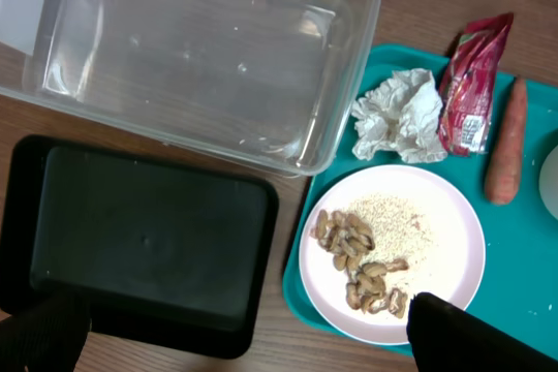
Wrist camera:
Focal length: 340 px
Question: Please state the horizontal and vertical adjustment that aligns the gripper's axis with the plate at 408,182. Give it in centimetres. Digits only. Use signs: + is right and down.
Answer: [16.3, 7.5]

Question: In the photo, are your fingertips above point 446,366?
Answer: yes

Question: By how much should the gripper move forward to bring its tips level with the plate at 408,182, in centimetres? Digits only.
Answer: 24.0

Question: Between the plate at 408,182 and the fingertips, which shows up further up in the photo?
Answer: the plate at 408,182

